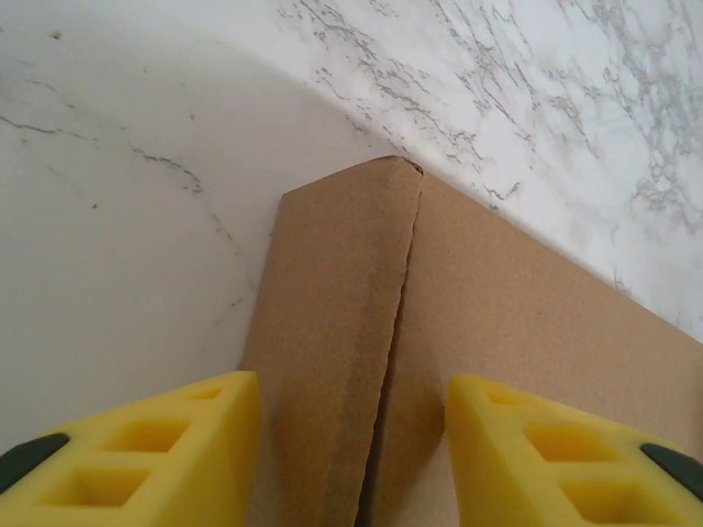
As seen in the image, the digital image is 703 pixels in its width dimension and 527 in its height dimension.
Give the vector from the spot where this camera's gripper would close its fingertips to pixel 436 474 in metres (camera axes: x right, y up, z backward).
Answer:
(0.018, -0.018, -0.001)

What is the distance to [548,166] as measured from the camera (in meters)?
0.23

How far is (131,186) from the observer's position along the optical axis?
0.10 m

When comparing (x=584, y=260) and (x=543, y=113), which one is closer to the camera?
(x=543, y=113)

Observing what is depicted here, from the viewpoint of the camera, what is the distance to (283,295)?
0.11 m

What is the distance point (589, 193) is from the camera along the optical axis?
263 mm

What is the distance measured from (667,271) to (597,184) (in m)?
0.15

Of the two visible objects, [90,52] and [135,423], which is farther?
[90,52]

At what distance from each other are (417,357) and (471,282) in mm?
26

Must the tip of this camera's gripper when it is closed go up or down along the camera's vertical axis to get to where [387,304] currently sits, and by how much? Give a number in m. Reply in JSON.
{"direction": "up", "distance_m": 0.021}

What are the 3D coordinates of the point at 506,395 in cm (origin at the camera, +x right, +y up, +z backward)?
(2.9, -2.5, -8.0)

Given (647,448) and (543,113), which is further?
(543,113)

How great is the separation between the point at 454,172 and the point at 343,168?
5.9 cm

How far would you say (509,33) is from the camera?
21.1cm

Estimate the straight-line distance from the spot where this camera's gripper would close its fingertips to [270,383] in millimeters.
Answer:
22

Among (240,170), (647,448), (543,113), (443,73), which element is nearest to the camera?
(647,448)

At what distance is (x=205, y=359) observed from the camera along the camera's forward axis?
4.41 inches

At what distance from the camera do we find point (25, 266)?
8.9 centimetres

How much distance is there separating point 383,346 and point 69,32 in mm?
98

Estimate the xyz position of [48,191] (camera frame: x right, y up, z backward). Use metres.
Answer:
(-0.065, 0.015, -0.092)

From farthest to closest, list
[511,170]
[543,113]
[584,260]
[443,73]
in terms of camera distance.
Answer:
[584,260], [543,113], [511,170], [443,73]

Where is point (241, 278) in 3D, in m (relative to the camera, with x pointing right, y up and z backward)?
(-0.030, -0.005, -0.119)

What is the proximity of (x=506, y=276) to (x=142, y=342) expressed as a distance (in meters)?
0.10

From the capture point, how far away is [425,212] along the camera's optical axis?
9.9 centimetres

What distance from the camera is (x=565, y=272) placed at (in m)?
0.14

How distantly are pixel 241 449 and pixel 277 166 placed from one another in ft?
0.26

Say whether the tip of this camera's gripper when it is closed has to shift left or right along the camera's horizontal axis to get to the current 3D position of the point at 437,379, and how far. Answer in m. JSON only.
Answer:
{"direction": "right", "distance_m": 0.019}
